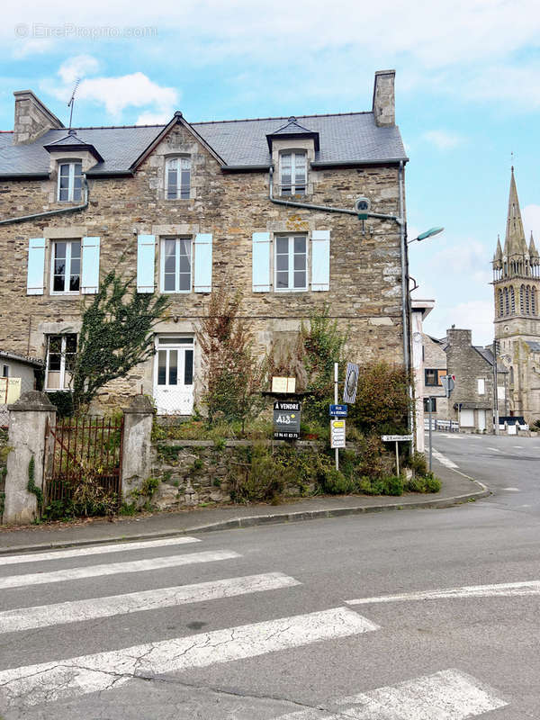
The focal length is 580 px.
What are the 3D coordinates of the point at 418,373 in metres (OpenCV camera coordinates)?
(4.46, 0.39, 17.42)

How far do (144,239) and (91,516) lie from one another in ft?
32.1

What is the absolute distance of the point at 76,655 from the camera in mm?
3914

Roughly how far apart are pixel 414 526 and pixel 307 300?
29.7ft

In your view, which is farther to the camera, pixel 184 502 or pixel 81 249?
pixel 81 249

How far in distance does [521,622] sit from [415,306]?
46.6 feet

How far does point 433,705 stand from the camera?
321 cm

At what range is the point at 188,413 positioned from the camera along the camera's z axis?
655 inches

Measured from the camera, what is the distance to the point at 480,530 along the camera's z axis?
27.8ft

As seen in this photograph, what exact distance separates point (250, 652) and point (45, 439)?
684 cm

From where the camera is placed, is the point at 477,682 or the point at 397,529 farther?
the point at 397,529

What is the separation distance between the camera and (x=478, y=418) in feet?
183

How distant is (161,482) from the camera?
10.6m

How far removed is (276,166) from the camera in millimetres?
17422

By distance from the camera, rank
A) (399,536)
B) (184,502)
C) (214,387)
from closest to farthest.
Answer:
(399,536), (184,502), (214,387)

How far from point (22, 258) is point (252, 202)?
23.8ft

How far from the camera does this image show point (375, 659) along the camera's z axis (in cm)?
379

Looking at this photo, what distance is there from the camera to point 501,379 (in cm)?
6006

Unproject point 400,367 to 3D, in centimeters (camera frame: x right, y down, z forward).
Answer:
(349, 21, 1551)

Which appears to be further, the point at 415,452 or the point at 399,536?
the point at 415,452

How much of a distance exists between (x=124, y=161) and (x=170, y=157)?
1.66 meters

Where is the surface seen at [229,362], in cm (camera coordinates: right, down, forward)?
(-115, 6, 1659)

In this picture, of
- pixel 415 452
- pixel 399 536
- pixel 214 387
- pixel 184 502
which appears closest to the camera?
pixel 399 536
